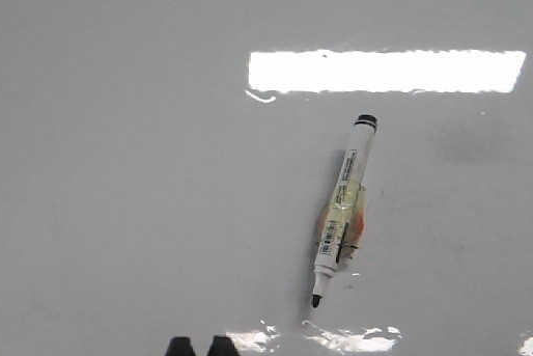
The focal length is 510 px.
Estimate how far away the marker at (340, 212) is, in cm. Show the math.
True size ≈ 13.5 cm
Endpoints: (312, 303), (370, 115)
Size in pixels = sqrt((370 - 312)^2 + (303 - 115)^2) = 197 px
Depth = focal length * true size / size in pixels = 510 * 13.5 / 197 = 34.9 cm
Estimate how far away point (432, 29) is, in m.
0.413
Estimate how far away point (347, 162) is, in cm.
35.1
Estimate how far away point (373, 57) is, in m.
0.405
